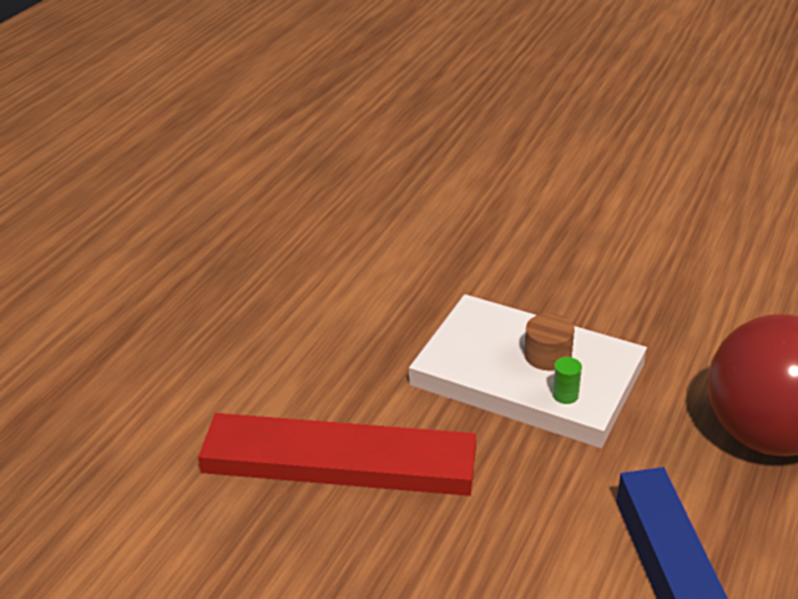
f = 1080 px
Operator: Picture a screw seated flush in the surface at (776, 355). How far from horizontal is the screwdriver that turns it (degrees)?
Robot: About 60 degrees.
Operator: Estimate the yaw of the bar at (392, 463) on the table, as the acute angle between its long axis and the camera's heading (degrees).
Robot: About 82 degrees.
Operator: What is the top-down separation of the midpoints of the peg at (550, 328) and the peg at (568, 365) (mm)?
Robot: About 26 mm.
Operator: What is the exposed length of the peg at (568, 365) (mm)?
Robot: About 17 mm.
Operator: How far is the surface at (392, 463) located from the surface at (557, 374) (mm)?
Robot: About 78 mm.
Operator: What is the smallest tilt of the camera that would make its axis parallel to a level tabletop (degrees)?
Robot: About 38 degrees.
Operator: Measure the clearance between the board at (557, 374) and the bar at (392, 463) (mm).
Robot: About 23 mm.
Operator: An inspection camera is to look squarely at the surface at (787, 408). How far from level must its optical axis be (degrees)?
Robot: About 23 degrees.
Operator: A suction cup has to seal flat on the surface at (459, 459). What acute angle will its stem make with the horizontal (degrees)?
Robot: About 90 degrees.
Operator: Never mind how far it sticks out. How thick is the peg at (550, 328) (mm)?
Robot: About 21 mm.
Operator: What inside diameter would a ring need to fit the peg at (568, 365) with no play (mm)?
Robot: About 11 mm.
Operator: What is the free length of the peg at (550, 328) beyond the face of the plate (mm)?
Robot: About 15 mm.
